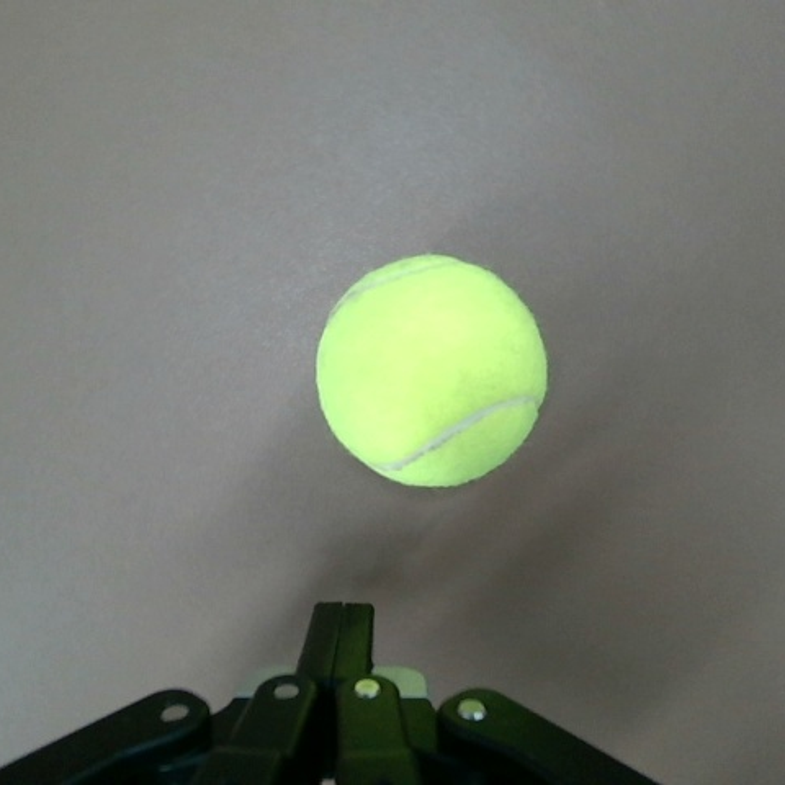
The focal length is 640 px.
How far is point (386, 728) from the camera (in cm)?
10.5
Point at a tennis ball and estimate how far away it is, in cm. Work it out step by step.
Position in the image: (432, 358)
Edge pixels: (349, 289), (512, 452)
Span in the image = sqrt((512 - 349)**2 + (452 - 289)**2) = 231 px
Physical span ~ 6.4 cm
Distance from the camera = focal length * physical span / span in the image = 640 * 6.4 / 231 = 17.7 cm
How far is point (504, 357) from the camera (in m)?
0.17
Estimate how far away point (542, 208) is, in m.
0.21
